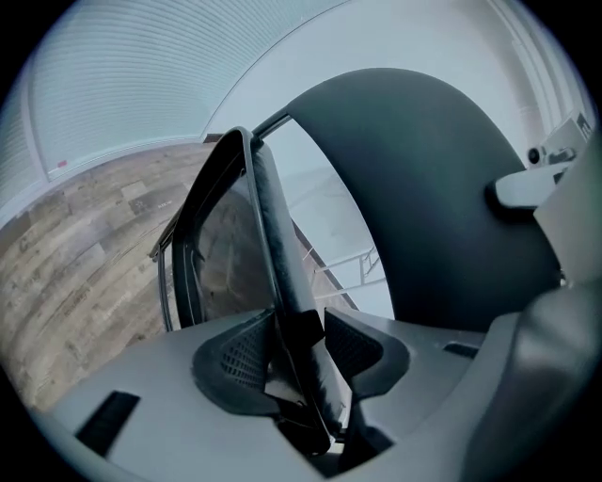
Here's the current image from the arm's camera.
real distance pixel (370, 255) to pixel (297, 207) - 0.81 m
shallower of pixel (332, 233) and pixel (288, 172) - pixel (288, 172)
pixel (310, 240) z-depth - 1.53 m
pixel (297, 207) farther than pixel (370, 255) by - 0.21 m
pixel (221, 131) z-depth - 1.00 m
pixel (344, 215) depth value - 1.21 m
